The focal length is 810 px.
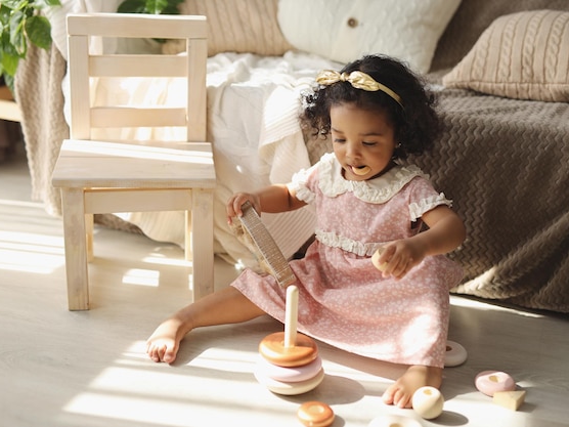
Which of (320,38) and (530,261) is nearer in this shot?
(530,261)

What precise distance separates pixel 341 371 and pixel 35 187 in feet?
3.66

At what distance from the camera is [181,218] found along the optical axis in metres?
1.91

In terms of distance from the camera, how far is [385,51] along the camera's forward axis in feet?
6.70

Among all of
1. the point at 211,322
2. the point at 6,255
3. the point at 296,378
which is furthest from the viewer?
the point at 6,255

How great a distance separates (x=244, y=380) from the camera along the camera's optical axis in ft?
4.58

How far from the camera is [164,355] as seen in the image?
56.7 inches

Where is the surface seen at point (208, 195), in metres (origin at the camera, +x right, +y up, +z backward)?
(-0.15, 0.04, -1.59)

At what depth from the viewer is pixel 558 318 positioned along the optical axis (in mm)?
1664

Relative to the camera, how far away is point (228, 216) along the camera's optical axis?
1574mm

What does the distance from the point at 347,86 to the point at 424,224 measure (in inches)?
16.0

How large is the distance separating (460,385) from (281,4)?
1165 mm

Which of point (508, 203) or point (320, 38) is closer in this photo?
point (508, 203)

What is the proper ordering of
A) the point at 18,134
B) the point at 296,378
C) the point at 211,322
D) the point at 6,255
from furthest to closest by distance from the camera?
the point at 18,134 > the point at 6,255 > the point at 211,322 > the point at 296,378

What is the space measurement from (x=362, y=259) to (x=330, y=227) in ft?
0.33

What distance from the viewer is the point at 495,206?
1.66m

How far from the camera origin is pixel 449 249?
1.38 meters

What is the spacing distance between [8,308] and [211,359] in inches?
17.6

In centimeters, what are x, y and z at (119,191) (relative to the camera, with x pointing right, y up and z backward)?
(-32, 4, -158)

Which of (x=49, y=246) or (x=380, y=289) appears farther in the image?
(x=49, y=246)

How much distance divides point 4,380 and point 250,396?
407 mm

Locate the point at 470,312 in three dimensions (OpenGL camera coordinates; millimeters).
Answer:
(385, -206, -1687)

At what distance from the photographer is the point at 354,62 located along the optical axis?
4.87ft
